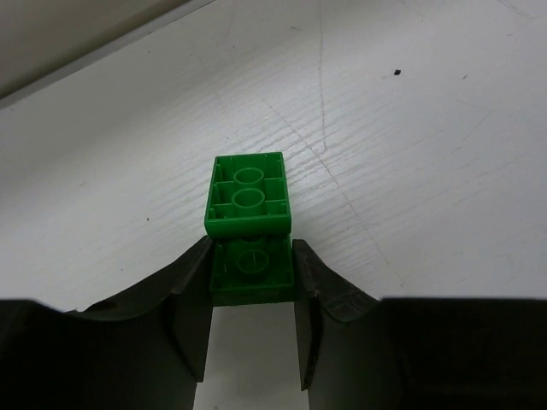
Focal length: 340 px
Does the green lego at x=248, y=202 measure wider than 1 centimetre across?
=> Yes.
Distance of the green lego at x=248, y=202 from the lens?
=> 13.4 centimetres.
